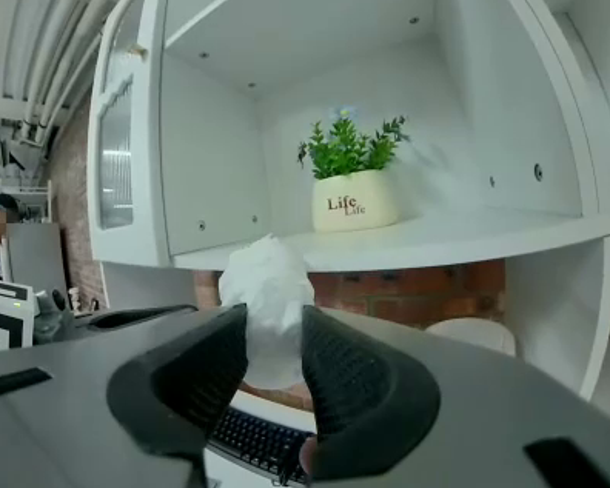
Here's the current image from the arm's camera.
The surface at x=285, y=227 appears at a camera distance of 46 cm.
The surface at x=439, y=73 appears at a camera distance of 29 cm.
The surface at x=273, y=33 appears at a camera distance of 25 cm.
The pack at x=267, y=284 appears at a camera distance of 12 cm.
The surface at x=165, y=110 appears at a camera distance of 25 cm.
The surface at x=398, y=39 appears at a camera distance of 29 cm.
